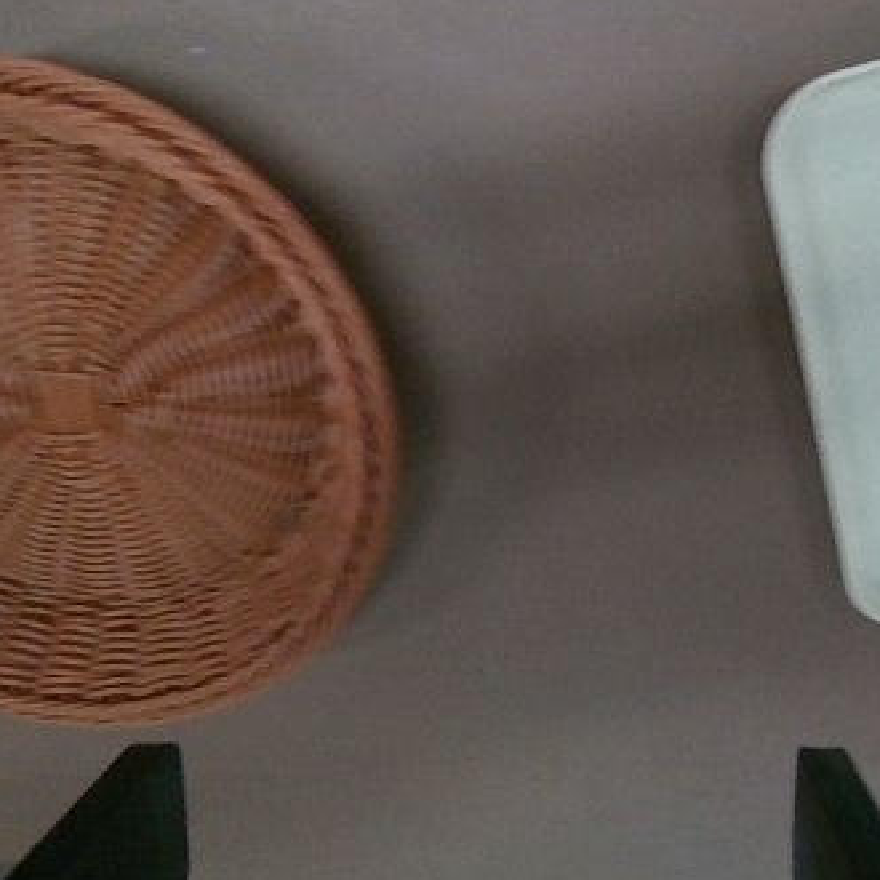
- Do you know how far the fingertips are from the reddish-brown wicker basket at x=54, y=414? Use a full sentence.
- Measured from the fingertips, the reddish-brown wicker basket at x=54, y=414 is 37.9 centimetres away.
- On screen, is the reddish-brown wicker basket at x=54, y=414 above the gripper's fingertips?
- Yes.
